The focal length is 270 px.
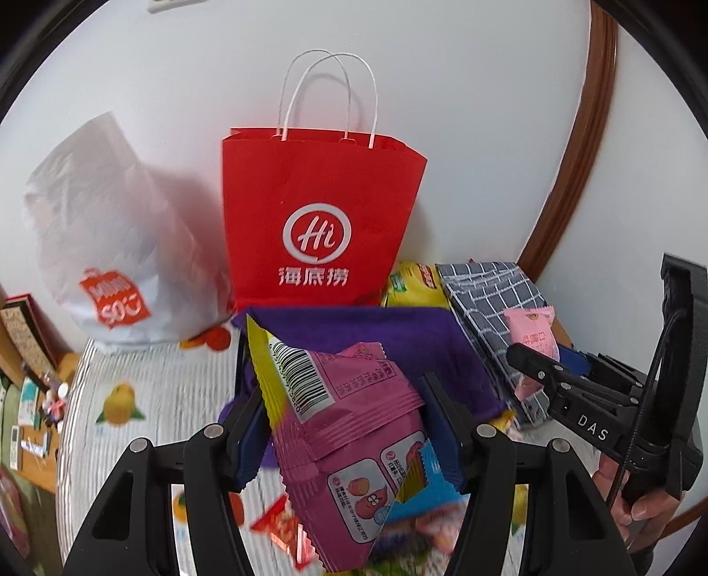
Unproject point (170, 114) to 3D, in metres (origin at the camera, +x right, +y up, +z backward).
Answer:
(-0.239, 0.259, -0.235)

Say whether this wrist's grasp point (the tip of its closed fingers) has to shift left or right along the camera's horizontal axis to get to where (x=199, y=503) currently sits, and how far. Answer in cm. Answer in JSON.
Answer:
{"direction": "left", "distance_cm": 3.5}

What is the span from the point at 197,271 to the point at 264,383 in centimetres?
28.9

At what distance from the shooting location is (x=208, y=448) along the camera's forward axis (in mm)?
64

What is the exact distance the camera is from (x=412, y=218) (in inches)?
18.45

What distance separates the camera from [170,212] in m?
0.27

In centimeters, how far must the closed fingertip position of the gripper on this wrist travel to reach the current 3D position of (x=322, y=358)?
3.2

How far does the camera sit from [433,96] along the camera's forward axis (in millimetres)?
309

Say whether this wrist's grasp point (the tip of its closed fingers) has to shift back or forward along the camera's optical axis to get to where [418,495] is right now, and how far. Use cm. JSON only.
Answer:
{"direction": "forward", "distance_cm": 7.0}

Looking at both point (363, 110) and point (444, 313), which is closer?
point (363, 110)

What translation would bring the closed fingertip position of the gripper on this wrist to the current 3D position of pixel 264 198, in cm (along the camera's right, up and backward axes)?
(-9.3, 15.5, -14.3)

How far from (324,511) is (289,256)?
1.000 feet

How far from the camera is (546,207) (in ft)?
1.67

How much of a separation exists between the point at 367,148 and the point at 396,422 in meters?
0.27

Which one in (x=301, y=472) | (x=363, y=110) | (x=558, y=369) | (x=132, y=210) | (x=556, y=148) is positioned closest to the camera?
(x=301, y=472)

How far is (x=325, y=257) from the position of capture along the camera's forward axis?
34.9 cm

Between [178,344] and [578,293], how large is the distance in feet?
2.71

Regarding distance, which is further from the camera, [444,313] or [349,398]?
[444,313]

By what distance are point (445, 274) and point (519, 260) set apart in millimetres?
317

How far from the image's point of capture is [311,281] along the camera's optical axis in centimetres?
37.1

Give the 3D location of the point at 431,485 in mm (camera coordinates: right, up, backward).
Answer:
(77, -166, -208)

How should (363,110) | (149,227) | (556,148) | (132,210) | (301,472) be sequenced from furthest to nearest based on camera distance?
(556,148) > (363,110) > (149,227) > (132,210) > (301,472)

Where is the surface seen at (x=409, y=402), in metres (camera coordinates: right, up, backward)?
(0.022, -0.035, -0.094)

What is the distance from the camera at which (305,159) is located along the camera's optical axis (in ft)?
0.83

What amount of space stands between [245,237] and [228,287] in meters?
0.13

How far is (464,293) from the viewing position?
1.451ft

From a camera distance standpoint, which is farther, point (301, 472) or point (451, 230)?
point (451, 230)
